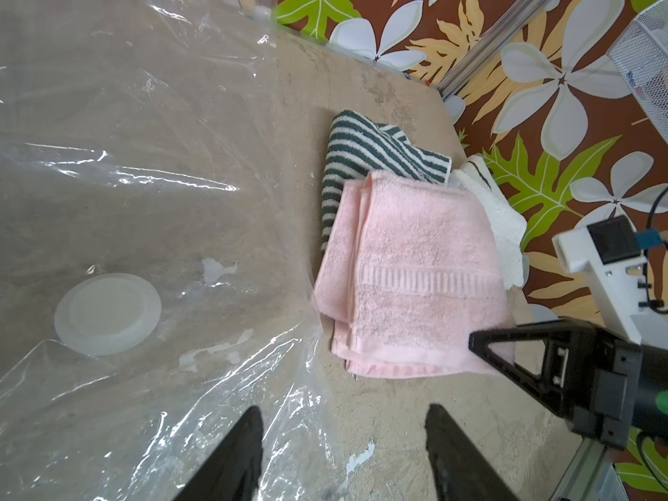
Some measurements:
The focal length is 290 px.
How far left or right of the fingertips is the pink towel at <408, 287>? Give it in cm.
That's 5.7cm to the right.
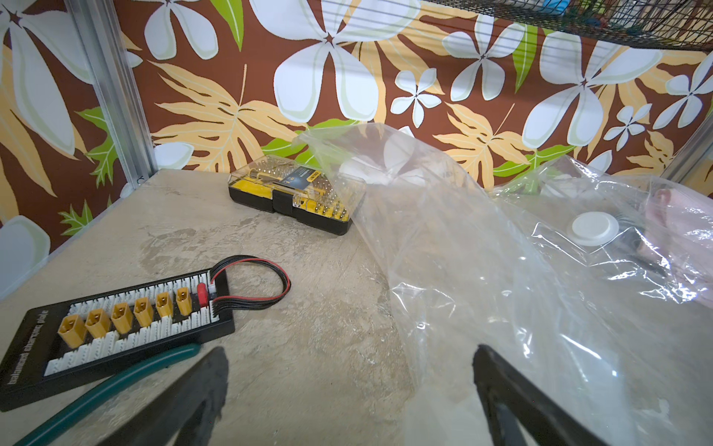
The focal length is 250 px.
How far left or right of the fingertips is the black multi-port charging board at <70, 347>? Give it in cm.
That's 20.5cm to the left.
